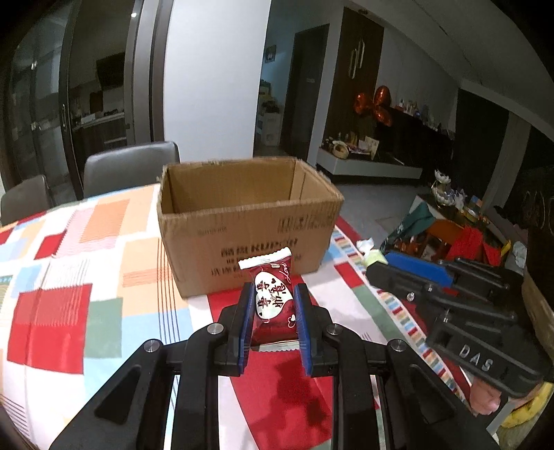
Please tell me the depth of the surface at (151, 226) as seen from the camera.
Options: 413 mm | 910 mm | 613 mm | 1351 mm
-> 413 mm
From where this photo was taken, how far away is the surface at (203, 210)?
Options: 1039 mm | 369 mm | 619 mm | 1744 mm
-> 369 mm
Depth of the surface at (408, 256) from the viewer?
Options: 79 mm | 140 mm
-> 140 mm
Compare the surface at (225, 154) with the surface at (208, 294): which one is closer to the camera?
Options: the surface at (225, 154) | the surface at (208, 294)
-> the surface at (208, 294)
